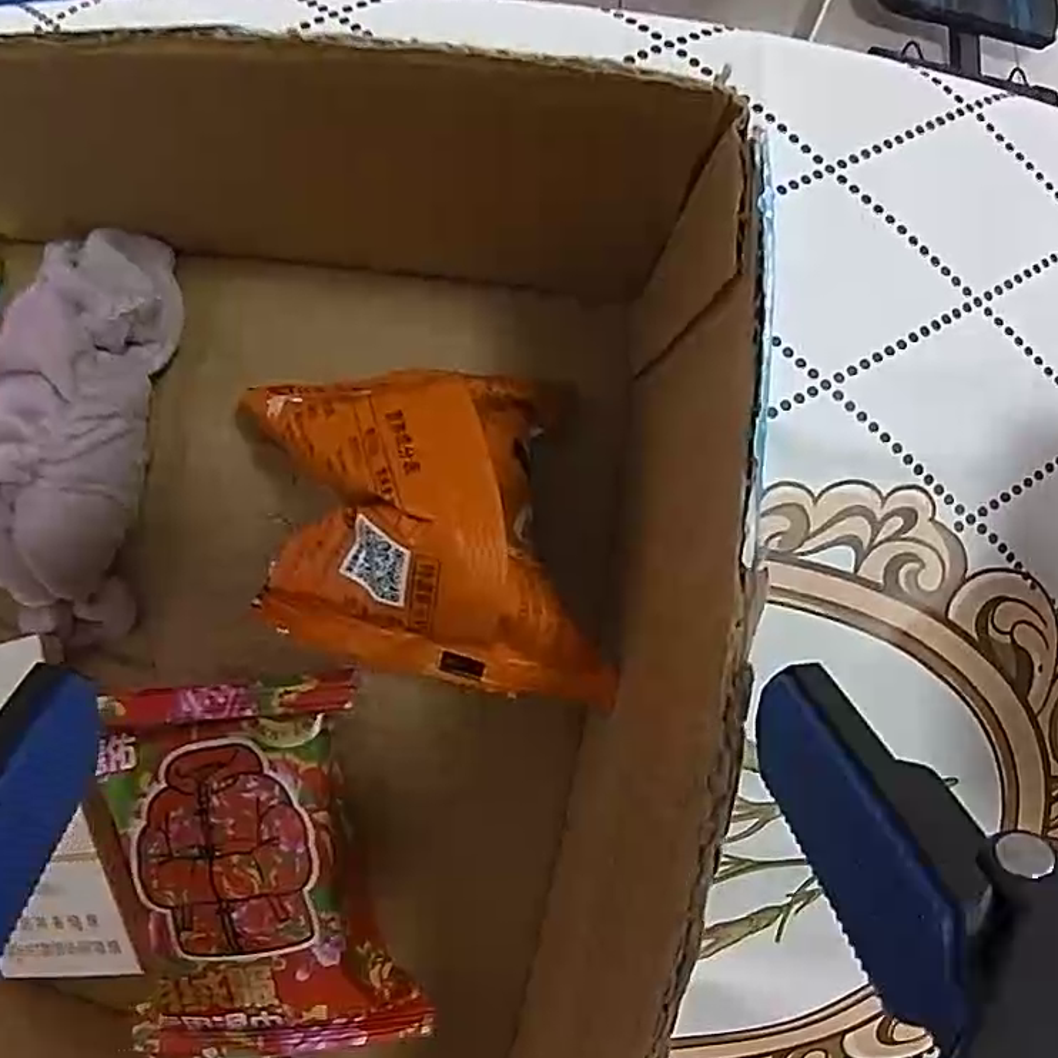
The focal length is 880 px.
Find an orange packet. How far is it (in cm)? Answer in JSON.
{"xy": [419, 575], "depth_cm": 16.7}
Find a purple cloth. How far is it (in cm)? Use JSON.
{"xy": [56, 401], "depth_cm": 20.2}
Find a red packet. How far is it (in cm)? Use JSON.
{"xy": [254, 923], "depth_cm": 19.3}
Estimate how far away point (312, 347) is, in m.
0.240
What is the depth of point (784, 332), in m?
0.237
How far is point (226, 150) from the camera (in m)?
0.179
